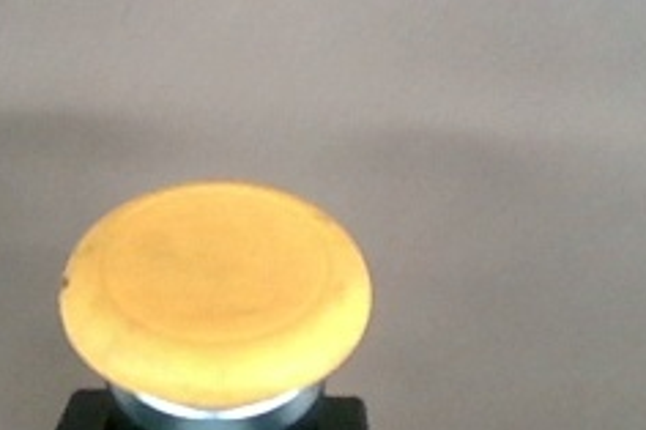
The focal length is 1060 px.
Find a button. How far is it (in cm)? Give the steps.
Location: (217, 308)
Opposite edges: (118, 402), (314, 207)
Apparent span = sqrt((314 - 118)^2 + (402 - 207)^2) = 276 px
Physical span: about 3.4 cm
Distance from the camera = focal length * physical span / apparent span = 1060 * 3.4 / 276 = 13.1 cm
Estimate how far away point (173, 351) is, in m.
0.117
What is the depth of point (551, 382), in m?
0.248
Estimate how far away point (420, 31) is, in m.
0.232
